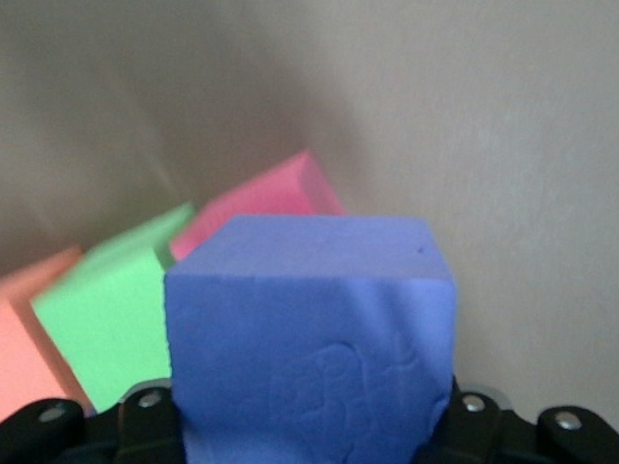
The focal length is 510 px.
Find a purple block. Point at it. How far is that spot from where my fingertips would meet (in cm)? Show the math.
Where the fingertips would meet: pixel (325, 371), depth ≈ 16.4 cm
Purple block: pixel (310, 323), depth ≈ 9.8 cm
Ahead = object depth − fingertip depth = 9.8 − 16.4 = -6.6 cm
Right of the fingertips ≈ 0.1 cm
Down from the fingertips ≈ -3.4 cm
Total distance = √(ahead² + right² + down²) = √((-6.6)² + 0.1² + (-3.4)²) = 7.4 cm
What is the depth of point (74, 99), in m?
0.248
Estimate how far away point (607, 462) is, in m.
0.094
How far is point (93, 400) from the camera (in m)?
0.217
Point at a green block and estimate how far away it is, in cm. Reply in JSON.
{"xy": [102, 314], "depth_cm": 20.9}
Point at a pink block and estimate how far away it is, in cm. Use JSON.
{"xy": [296, 188], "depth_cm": 19.6}
